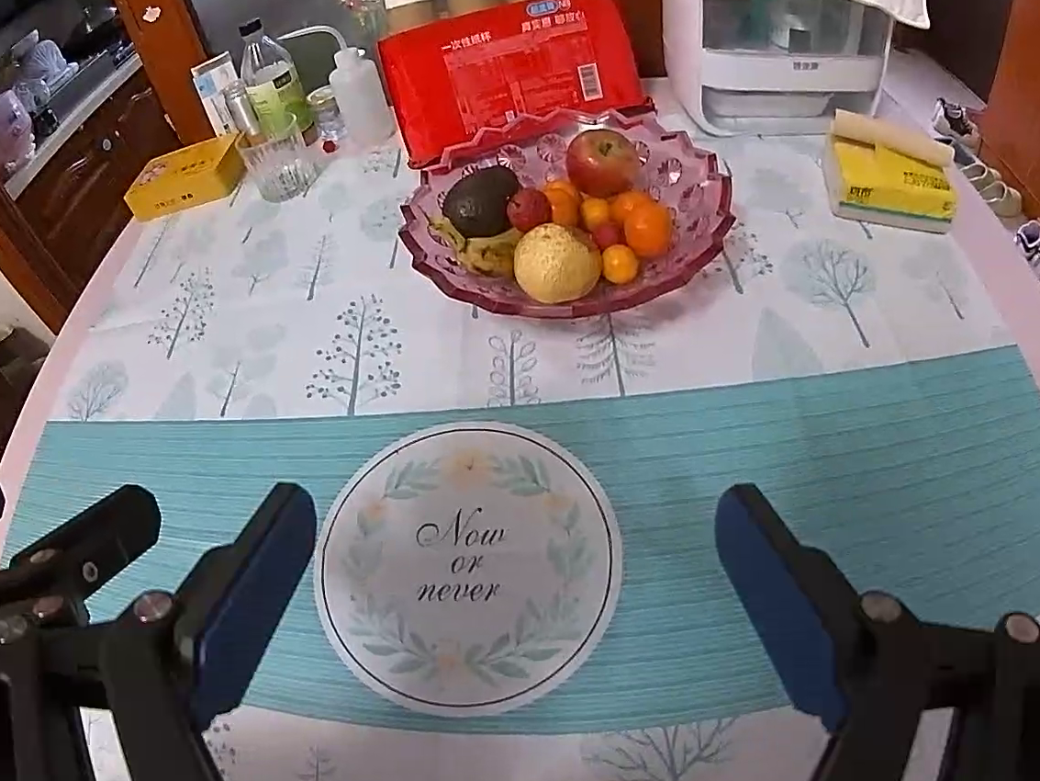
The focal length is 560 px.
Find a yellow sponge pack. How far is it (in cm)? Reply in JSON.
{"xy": [889, 175], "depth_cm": 43.7}
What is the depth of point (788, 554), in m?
0.087
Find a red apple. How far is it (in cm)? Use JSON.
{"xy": [603, 162], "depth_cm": 46.1}
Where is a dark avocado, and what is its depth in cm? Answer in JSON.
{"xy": [482, 199], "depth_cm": 44.8}
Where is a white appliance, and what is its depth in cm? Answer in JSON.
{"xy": [789, 5], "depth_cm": 45.7}
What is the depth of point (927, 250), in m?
0.439
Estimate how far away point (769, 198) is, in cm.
51.1
